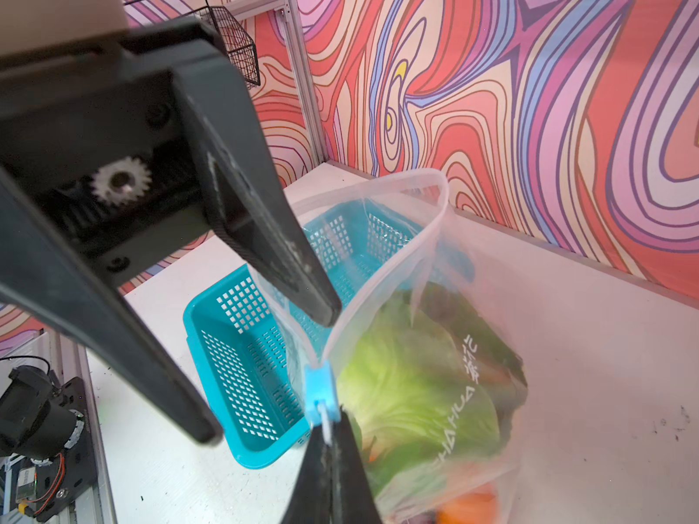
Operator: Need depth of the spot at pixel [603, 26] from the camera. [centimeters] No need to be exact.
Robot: About 38 cm from the camera.
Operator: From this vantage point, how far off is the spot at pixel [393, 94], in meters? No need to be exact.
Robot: Estimated at 0.64 m.
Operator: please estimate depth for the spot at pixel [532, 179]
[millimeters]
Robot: 524 mm from the camera.
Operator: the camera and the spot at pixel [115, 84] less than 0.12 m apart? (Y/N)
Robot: Y
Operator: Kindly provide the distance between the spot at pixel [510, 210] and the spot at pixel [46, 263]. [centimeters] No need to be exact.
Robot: About 65 cm, straight-line.
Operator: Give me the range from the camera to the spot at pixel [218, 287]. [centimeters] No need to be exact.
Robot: The spot at pixel [218, 287] sits about 44 cm away.
